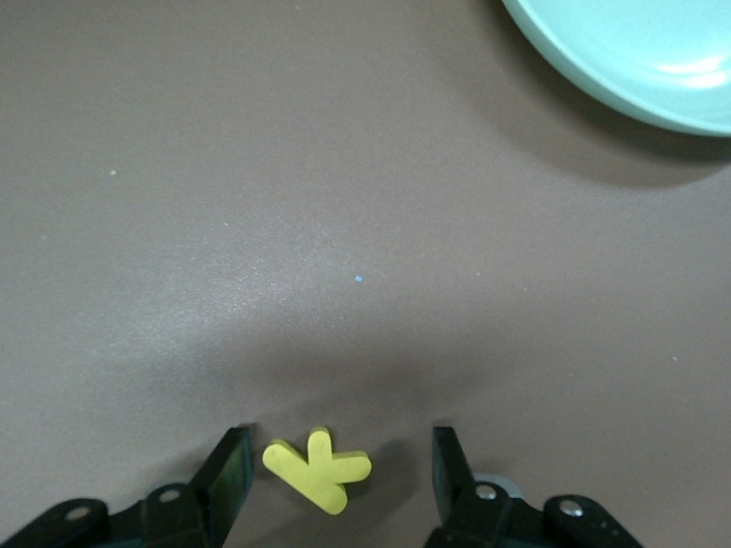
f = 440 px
Prompt: Should you shift left or right to be lined up with the blue plate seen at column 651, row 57?
Response: right

Prompt: tell me up or down in the wrist image to point at the blue plate
Response: up

Prompt: Looking at this photo, what's the depth of the blue plate (centimetres)?
Response: 19

